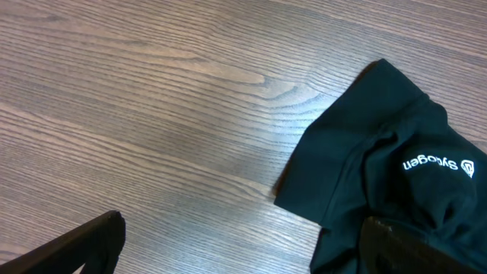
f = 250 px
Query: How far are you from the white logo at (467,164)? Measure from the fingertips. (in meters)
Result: 0.260 m
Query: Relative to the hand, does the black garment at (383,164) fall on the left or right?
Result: right
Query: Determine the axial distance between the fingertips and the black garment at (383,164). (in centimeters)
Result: 15.7 cm
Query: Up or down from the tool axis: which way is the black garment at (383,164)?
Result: down
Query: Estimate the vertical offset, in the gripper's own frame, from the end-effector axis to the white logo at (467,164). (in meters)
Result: 0.056 m down
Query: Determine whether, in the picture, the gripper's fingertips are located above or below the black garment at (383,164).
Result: below
